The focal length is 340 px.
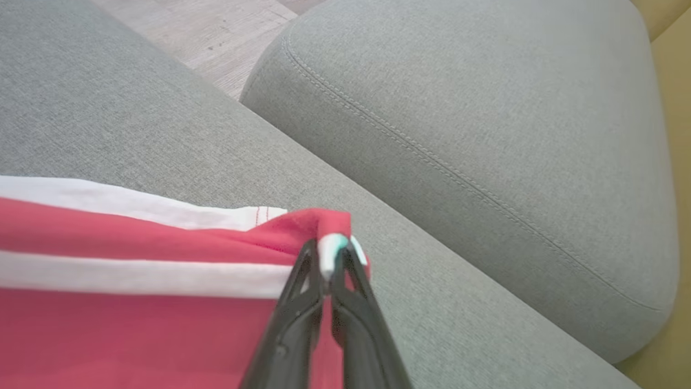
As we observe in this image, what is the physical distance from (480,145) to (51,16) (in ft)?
1.269

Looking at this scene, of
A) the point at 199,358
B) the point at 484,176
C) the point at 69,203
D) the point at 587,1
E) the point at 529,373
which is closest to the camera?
the point at 199,358

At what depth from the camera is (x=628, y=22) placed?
86.2 cm

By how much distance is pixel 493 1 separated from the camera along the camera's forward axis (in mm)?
569

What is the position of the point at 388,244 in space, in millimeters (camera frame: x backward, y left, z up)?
(-231, -29, -34)

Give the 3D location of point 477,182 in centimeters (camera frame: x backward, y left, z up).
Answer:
(-35.4, -13.3, 1.1)

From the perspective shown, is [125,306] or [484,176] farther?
[484,176]

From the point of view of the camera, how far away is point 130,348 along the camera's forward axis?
0.382ft

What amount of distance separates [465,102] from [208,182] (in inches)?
11.76

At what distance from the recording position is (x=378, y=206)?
10.28 inches

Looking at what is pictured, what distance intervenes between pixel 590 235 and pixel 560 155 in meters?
0.093

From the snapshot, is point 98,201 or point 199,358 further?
point 98,201

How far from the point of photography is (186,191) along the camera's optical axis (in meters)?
0.186

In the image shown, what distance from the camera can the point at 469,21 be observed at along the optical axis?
49.1 cm

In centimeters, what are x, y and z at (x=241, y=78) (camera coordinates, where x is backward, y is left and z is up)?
(-82.3, 25.2, 27.9)

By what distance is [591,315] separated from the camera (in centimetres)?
36.1

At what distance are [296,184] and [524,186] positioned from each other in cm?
25.1

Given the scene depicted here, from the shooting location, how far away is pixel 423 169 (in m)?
0.359

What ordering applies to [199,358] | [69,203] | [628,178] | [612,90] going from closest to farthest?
[199,358] → [69,203] → [628,178] → [612,90]

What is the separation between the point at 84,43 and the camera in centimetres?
23.5

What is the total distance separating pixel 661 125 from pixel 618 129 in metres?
0.197

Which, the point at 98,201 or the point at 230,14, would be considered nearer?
the point at 98,201

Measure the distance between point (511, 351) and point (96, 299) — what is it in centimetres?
22.6
